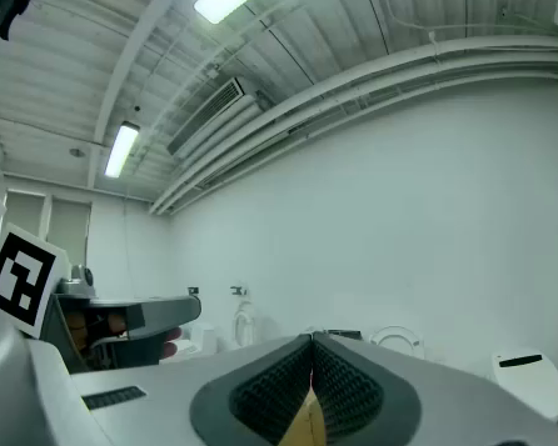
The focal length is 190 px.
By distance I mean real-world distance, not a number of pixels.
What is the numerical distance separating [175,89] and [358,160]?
1952mm

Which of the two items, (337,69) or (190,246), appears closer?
(337,69)

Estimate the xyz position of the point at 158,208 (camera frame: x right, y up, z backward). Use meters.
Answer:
(-2.492, 0.330, -3.696)

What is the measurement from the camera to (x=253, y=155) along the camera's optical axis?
8.022 feet

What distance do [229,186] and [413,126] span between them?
2.428m

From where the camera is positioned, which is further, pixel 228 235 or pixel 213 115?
pixel 228 235

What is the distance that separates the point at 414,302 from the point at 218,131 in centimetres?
245.9

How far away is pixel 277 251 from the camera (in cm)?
198.0

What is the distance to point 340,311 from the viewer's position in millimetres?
1412

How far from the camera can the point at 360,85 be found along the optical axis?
1.280 meters

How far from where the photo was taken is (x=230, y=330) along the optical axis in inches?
88.50

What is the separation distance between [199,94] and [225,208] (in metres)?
1.502

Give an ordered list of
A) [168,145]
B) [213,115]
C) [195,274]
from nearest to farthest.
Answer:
1. [213,115]
2. [168,145]
3. [195,274]

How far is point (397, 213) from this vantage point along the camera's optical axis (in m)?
1.283

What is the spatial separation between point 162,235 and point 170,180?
4.330 feet

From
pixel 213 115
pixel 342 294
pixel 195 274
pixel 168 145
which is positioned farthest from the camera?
pixel 195 274

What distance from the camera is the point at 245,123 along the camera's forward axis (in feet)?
6.045

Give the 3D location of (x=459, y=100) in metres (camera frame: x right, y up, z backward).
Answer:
(1.512, 1.139, -1.044)

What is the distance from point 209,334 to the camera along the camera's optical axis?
2.189m

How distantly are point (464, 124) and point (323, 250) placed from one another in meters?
1.669

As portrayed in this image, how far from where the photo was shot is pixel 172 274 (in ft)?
12.160

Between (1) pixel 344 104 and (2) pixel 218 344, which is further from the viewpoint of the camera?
(2) pixel 218 344

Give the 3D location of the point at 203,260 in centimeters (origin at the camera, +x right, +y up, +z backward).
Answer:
(-120.6, -57.5, -292.9)
